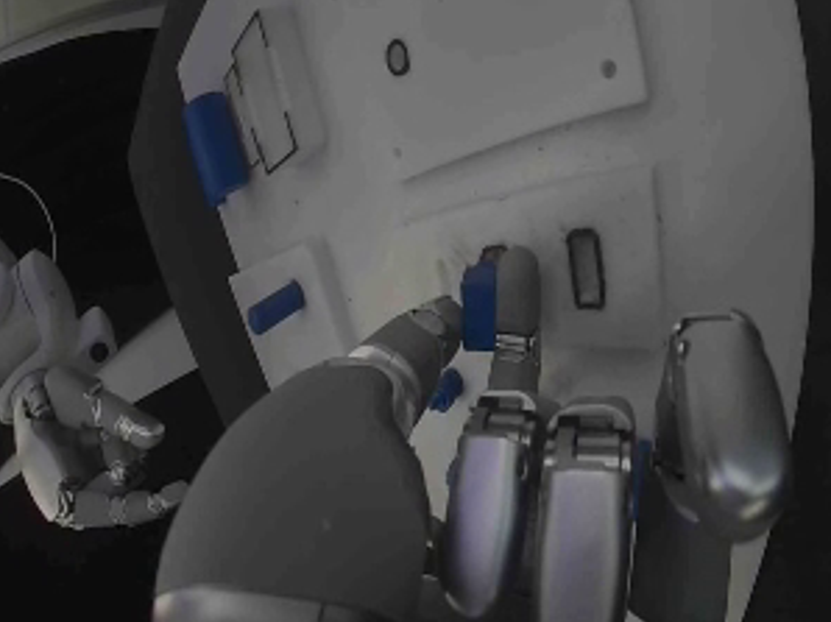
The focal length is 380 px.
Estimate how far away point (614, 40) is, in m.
0.089
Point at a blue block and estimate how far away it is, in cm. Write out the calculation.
Pixel: (216, 146)
Edges: (201, 99), (230, 195)
Span in the image = √((230 - 201)² + (195 - 99)²) = 100 px
Actual span ≈ 6.0 cm
Depth = focal length · actual span / span in the image = 380 · 6.0 / 100 = 22.8 cm
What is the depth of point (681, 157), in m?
0.098
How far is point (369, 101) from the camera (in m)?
0.151
